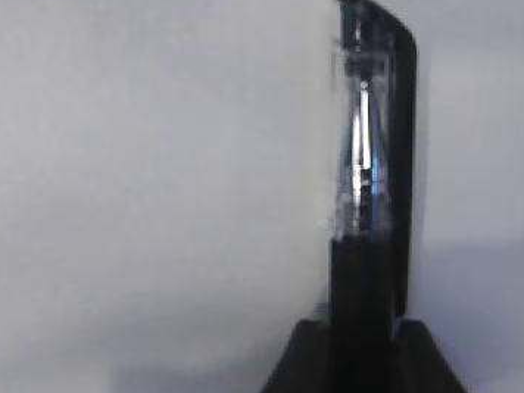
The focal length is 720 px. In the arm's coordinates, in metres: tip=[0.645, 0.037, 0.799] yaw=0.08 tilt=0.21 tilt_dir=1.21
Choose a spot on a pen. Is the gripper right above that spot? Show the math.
Pen: at (368, 236)
Where the gripper would land: (356, 343)
Error right in the image ≈ 0.001 m
Error up in the image ≈ 0.020 m
Image right, in the arm's axes = (cos(yaw), sin(yaw)) = (cos(0.08), sin(0.08)) = (0.997, 0.080)
Image up, in the arm's axes = (-sin(yaw), cos(yaw)) = (-0.080, 0.997)
Move = error right * image right + error up * image up = 0.001 * (0.997, 0.080) + 0.020 * (-0.080, 0.997) = (-0.001, 0.020) m
Goal = tip + move = (0.645, 0.037) + (-0.001, 0.020) = (0.644, 0.057) m
Distance to move = sqrt((-0.001)^2 + 0.020^2) = 0.02002 m
Lined up (within 0.02 m)? 0.02002 >= 0.02, so no
